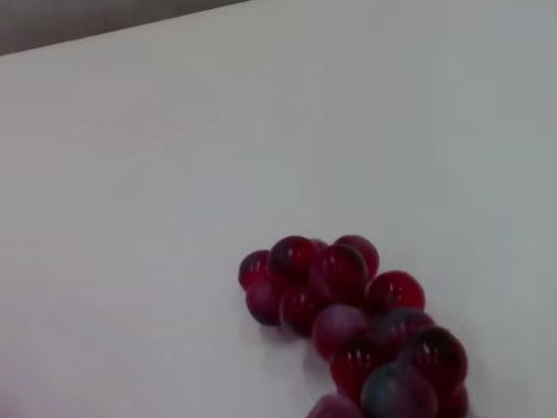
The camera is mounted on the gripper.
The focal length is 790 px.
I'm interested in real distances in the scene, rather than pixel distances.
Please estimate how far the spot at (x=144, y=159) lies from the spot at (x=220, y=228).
8.4 centimetres.
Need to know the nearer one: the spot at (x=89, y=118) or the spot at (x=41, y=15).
The spot at (x=89, y=118).
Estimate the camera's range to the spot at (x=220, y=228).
35.2 centimetres.
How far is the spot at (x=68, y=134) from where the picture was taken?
45.6 centimetres.
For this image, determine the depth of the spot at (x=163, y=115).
44.4 centimetres.
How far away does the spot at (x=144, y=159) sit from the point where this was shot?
41.4 centimetres.
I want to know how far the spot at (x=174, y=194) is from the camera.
38.1 centimetres.
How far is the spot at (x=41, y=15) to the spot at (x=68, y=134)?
17.7 centimetres.
